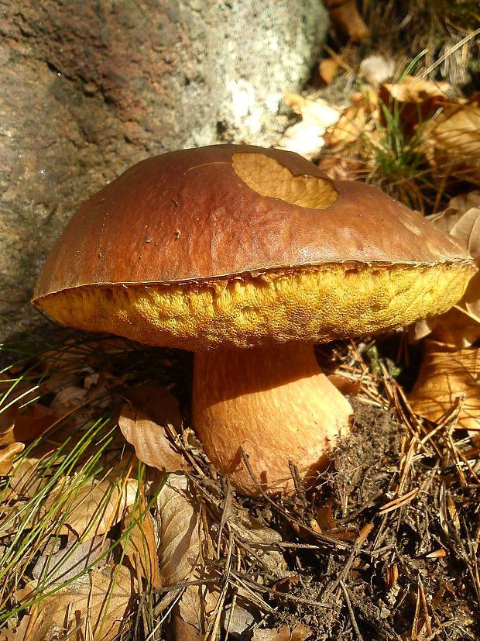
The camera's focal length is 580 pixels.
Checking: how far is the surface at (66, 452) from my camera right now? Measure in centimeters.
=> 23.4 centimeters
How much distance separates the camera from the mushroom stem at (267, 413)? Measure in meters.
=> 0.208 meters
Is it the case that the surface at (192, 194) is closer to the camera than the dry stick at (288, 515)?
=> Yes
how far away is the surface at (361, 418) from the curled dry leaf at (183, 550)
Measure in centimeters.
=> 8.2 centimeters
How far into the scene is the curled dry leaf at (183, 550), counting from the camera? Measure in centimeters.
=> 20.4 centimeters
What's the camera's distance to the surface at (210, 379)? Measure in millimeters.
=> 214 millimeters
